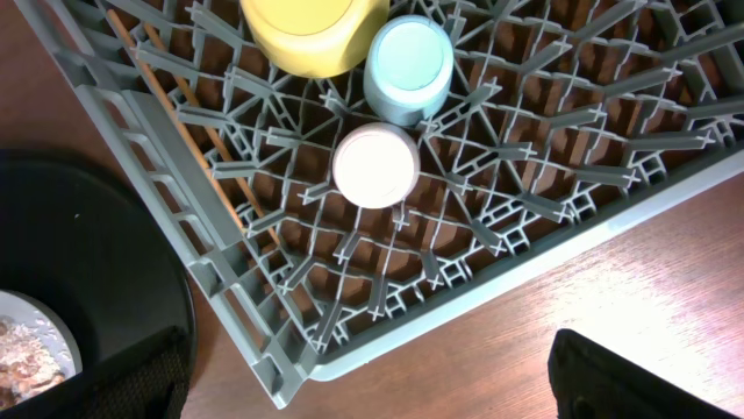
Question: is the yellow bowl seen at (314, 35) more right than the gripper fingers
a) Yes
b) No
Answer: b

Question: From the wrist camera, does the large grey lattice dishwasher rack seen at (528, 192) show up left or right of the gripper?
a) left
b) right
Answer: b

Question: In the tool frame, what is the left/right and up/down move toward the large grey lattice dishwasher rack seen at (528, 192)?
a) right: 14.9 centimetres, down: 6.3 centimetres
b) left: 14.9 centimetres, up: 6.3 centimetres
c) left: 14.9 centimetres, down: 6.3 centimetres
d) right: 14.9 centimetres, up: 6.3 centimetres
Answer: a

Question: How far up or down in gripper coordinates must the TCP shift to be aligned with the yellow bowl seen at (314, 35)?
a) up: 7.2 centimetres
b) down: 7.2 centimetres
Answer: a

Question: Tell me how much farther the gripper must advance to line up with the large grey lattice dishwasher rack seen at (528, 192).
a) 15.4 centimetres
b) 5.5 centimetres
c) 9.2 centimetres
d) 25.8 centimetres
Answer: d

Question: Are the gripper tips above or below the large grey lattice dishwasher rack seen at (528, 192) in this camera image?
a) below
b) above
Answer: a

